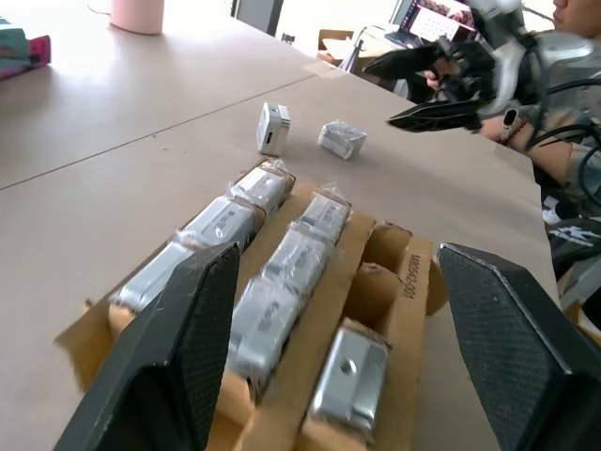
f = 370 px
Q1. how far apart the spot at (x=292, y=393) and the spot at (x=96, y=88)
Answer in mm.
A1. 342 mm.

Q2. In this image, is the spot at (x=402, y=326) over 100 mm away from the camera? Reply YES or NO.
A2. YES.

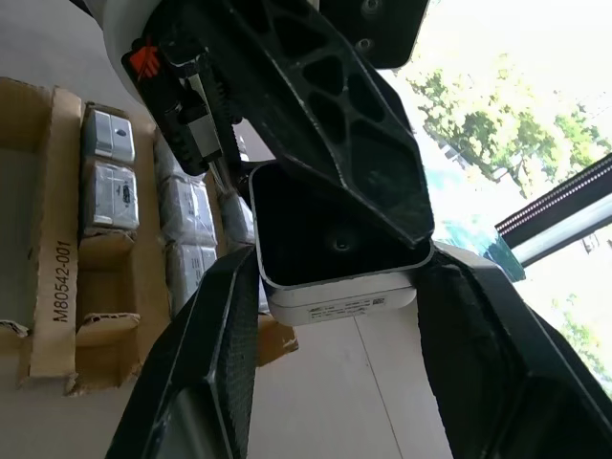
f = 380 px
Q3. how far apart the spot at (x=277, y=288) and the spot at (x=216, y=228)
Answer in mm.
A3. 173 mm.

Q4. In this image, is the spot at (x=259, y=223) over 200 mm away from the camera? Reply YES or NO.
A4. NO.

